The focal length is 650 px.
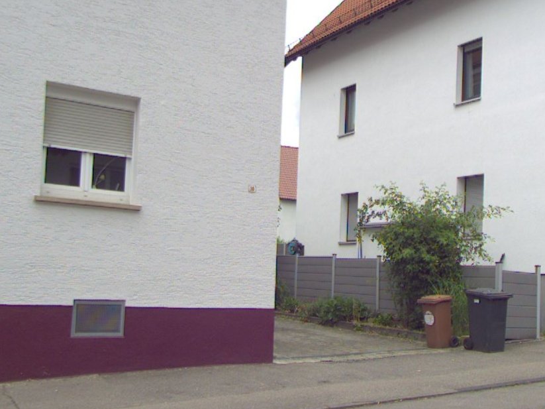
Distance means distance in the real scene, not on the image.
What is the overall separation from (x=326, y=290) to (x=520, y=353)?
6642mm

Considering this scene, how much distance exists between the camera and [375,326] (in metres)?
13.8

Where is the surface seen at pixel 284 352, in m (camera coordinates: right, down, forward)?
(0.19, 2.25, 10.26)

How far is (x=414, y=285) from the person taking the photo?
13.4 metres

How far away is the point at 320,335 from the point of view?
12.4m

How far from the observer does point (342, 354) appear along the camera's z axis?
1020 cm

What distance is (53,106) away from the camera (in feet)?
27.4

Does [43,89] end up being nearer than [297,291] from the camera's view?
Yes

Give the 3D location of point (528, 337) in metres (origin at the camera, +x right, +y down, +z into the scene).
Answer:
(4.84, 2.42, 12.21)

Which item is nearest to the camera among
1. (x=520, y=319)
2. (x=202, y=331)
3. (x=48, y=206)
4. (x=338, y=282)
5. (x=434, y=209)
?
(x=48, y=206)

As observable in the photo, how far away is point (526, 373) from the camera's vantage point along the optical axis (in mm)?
8845

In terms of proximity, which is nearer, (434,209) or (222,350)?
(222,350)

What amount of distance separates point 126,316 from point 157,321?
44cm

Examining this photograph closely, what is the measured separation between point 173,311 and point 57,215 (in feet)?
6.48

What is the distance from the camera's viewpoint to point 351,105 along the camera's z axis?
20.2 meters

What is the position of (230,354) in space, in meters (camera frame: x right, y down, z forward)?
(-0.60, 2.08, 9.28)

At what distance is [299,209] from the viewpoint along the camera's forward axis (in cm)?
2222

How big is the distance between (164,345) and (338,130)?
13.0m

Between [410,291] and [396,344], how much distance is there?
7.21 feet

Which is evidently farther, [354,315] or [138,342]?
[354,315]

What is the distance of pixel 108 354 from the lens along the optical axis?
8380mm

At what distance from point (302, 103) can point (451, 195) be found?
32.7 ft

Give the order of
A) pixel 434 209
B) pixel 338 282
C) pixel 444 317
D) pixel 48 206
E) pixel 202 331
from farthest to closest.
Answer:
1. pixel 338 282
2. pixel 434 209
3. pixel 444 317
4. pixel 202 331
5. pixel 48 206
